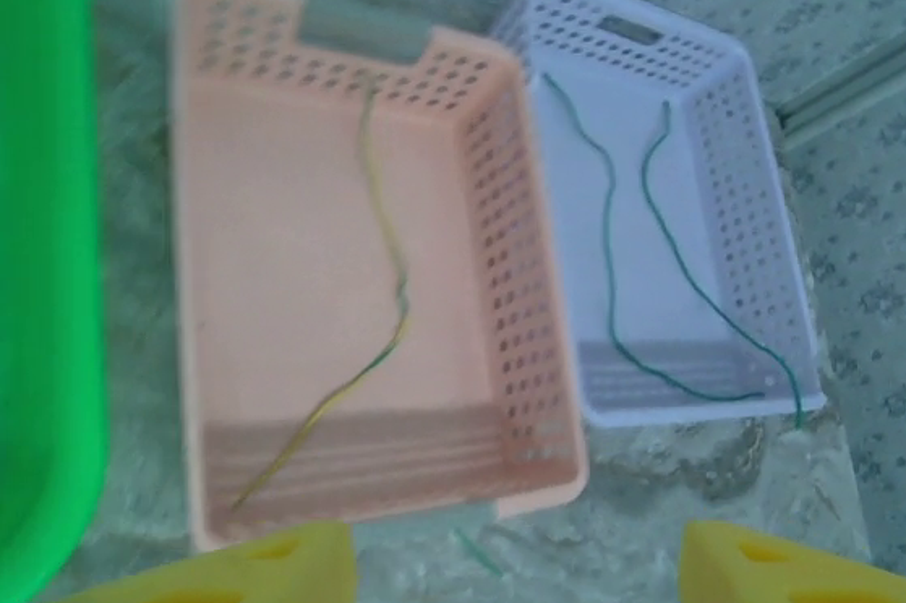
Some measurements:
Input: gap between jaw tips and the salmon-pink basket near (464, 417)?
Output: 13.2 in
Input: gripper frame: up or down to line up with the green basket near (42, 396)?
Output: down
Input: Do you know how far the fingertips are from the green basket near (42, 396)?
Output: 9.8 in
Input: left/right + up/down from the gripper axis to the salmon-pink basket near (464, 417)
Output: 1.3 in to the left, then 6.8 in down
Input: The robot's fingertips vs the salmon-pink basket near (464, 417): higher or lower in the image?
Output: lower
